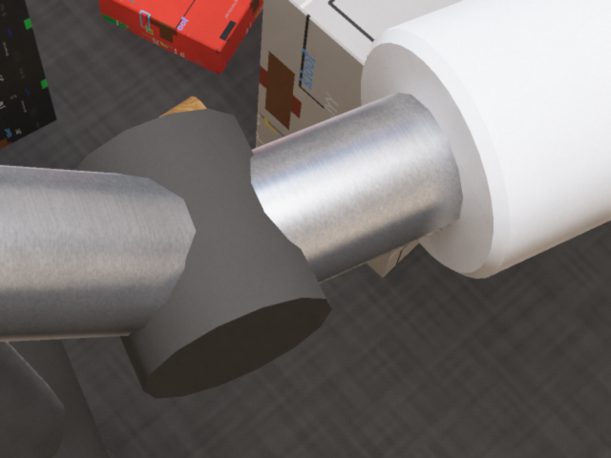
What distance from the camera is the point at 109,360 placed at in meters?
0.592

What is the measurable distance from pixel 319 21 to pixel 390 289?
0.593 feet

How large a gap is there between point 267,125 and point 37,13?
16.4cm

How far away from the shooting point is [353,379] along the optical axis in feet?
1.954

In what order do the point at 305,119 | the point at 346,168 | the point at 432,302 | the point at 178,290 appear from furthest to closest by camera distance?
the point at 432,302, the point at 305,119, the point at 346,168, the point at 178,290

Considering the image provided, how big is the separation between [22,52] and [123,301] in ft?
1.060

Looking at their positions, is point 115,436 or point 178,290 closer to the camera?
point 178,290

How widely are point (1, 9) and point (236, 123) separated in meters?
0.256

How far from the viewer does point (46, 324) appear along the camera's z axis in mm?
268

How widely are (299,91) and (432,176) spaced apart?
0.230 metres

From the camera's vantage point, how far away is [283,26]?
504 millimetres

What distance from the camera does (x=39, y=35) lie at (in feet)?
2.169

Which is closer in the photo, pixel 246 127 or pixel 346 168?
pixel 346 168

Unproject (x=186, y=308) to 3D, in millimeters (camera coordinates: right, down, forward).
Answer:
(-28, 19, 284)

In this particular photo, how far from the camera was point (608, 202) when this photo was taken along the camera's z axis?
0.326 metres

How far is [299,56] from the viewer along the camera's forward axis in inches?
20.19

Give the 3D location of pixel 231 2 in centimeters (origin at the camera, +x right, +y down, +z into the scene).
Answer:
(-4.0, -12.2, 64.7)

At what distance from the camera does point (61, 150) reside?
63.5 cm

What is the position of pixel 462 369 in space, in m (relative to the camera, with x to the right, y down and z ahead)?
(0.078, 0.070, 0.601)

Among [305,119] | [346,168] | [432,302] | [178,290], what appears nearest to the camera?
[178,290]

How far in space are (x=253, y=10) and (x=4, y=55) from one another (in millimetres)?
153

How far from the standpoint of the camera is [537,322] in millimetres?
613
